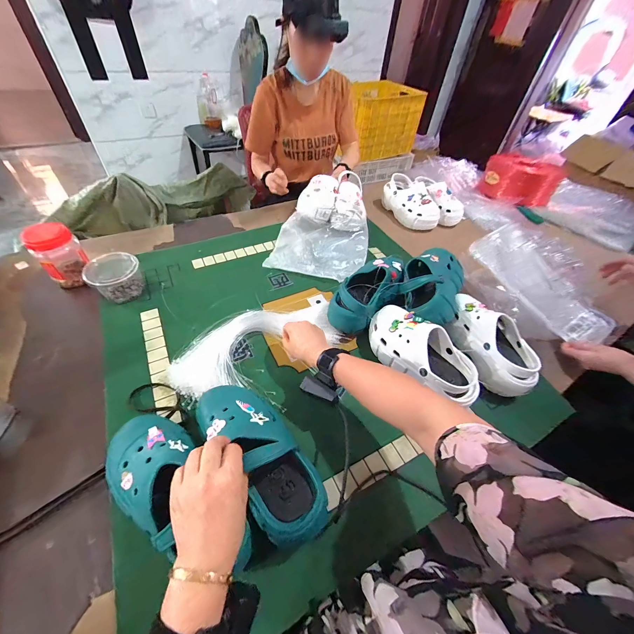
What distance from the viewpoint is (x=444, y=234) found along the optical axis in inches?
41.66

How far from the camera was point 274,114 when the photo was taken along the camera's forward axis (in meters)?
0.979

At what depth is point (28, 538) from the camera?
40.8 centimetres

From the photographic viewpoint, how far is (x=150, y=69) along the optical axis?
1.947 m

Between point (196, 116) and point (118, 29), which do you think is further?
point (196, 116)

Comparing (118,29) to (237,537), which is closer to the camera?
(237,537)

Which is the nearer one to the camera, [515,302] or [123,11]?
[515,302]

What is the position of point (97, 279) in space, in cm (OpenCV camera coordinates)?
(-51.4, -8.8, 65.9)

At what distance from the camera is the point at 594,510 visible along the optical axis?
0.720ft

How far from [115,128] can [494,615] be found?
2.943m

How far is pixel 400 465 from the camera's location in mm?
485

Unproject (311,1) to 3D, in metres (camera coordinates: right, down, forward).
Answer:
(-0.014, -0.844, 0.751)

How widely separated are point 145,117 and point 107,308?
2.219m

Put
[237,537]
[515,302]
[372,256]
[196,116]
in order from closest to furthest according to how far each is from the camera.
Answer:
[237,537]
[515,302]
[372,256]
[196,116]

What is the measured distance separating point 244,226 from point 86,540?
825 mm

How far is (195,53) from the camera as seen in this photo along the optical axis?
1951mm

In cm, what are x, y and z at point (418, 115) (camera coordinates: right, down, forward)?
(71.8, -142.7, 198.7)

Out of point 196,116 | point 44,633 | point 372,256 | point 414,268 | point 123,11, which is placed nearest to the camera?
point 44,633

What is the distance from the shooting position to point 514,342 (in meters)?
0.611

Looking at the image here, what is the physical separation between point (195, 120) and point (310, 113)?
178.0 cm

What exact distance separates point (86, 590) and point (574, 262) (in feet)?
3.478

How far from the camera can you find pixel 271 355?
619mm

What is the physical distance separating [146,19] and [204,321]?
7.553ft
